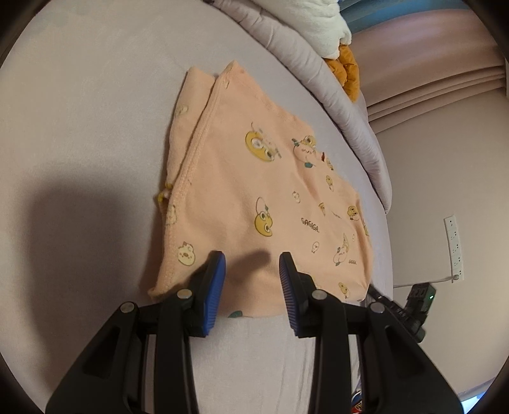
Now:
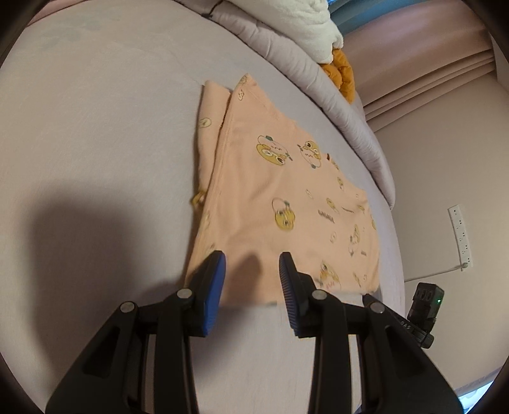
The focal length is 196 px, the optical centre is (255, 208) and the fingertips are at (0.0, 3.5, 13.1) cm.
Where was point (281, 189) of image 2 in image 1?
[266, 187]
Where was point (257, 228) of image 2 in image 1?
[234, 229]
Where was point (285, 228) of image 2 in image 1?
[264, 232]
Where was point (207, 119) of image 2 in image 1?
[184, 107]
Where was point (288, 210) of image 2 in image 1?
[266, 213]
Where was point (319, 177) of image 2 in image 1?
[310, 175]
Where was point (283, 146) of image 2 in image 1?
[273, 141]
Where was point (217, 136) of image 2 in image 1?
[194, 125]
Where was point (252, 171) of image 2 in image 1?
[235, 165]
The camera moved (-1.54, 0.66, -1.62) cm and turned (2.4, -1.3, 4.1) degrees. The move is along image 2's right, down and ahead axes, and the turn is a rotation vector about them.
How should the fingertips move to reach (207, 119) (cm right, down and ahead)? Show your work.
In image 1: (184, 107)
Lens distortion: too large to triangulate
Estimated depth ~ 14.2 cm
Right of the camera ~ -3.8 cm
Down from the camera ~ -7.1 cm
From the fingertips = (right, down, depth) - fingertips = (-3.8, -7.1, 14.2) - (0.0, 3.5, 13.1) = (-3.8, -10.6, 1.1) cm
If I closed now, would that point be between the fingertips? no
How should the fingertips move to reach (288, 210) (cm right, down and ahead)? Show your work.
In image 1: (266, 213)
Lens distortion: small
Corrected for the turn = (266, 213) rotated by (-2.4, 1.3, -4.1) degrees = (271, 220)
Shift in x = 271 - 288 = -17 px
Pixels from centre = 271 - 255 = 16 px
Depth = (focal length * move right - pixels from centre * move ahead) / shift = (196 * (-1.54) - 16 * (-1.62)) / (-17) = (-301.84 - (-25.92)) / (-17) = -275.92 / (-17) = 16.2 cm
Right of the camera = (x - centre x) * depth / focal length = (288 - 255) * 16.2 / 196 = 2.7 cm
Down from the camera = (y - centre y) * depth / focal length = (210 - 208) * 16.2 / 196 = 0.2 cm
From the fingertips = (right, down, depth) - fingertips = (2.7, 0.2, 16.2) - (0.0, 3.5, 13.1) = (2.7, -3.3, 3.1) cm
If I closed now, would that point be between the fingertips? no
